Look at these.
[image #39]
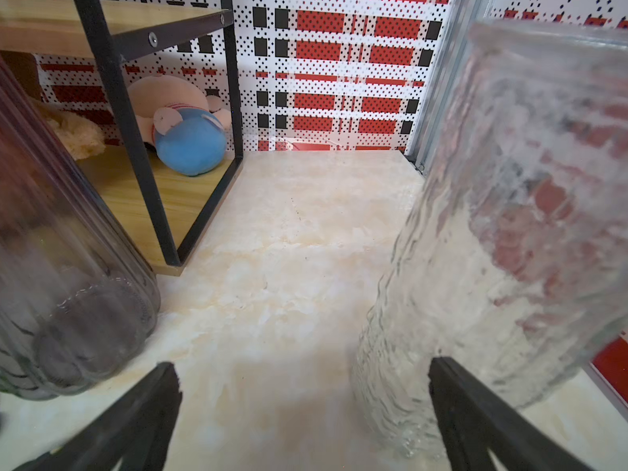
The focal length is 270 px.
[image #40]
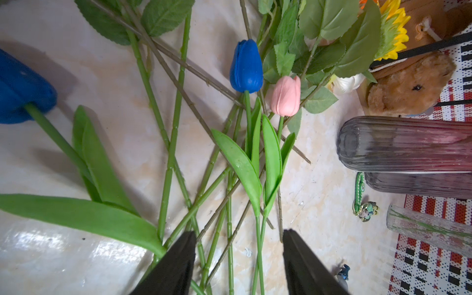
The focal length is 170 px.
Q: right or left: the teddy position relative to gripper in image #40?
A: Right.
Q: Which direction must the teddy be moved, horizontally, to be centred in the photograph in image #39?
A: Right.
